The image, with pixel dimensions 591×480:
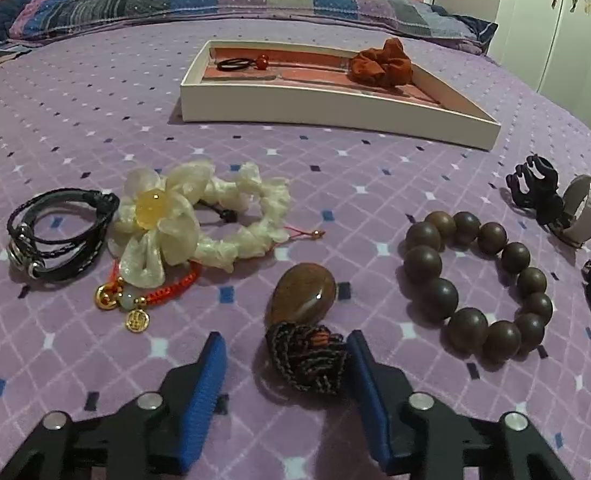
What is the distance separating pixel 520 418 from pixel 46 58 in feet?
3.155

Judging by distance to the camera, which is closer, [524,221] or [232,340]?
[232,340]

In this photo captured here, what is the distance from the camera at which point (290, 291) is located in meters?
0.134

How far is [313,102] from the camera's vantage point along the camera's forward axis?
0.883 feet

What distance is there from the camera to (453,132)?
0.302m

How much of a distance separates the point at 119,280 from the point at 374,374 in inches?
4.36

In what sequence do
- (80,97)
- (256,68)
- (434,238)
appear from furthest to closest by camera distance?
(256,68)
(80,97)
(434,238)

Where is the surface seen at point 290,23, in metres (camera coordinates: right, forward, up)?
(-0.011, 0.880, 0.677)

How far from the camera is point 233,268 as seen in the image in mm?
150

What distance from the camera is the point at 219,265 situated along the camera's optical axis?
0.138 meters

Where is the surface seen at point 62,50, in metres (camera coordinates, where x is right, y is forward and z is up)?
(-0.611, 0.613, 0.514)

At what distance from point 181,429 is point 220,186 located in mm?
120

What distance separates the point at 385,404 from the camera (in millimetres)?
77

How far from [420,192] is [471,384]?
0.137 metres

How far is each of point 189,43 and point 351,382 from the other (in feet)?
2.149

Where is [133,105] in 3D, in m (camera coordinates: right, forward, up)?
(-0.165, 0.293, 0.140)

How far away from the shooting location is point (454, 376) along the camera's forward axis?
12.1 cm

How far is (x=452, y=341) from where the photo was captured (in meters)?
0.131

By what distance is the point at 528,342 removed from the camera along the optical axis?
12.5 centimetres

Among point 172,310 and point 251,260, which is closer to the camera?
point 172,310

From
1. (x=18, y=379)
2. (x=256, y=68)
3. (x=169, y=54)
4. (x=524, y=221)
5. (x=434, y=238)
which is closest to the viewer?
(x=18, y=379)

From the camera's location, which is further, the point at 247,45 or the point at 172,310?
the point at 247,45

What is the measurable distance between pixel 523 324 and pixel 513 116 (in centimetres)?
50.2
